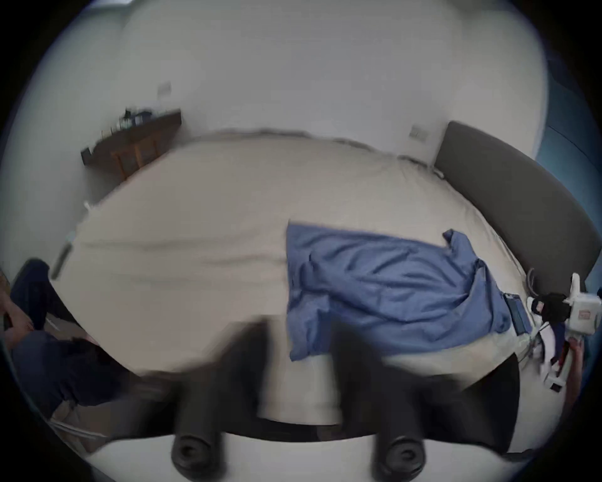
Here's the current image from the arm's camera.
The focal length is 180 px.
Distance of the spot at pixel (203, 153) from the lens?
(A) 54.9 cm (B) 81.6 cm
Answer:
B
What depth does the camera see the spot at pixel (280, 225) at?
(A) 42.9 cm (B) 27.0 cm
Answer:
A
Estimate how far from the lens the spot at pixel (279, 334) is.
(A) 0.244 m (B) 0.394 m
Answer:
A
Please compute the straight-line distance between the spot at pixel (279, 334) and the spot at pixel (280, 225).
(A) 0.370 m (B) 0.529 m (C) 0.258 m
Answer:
C
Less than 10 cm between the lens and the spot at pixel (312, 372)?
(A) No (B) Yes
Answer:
A
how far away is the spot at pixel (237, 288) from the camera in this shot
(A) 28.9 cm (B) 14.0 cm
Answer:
A
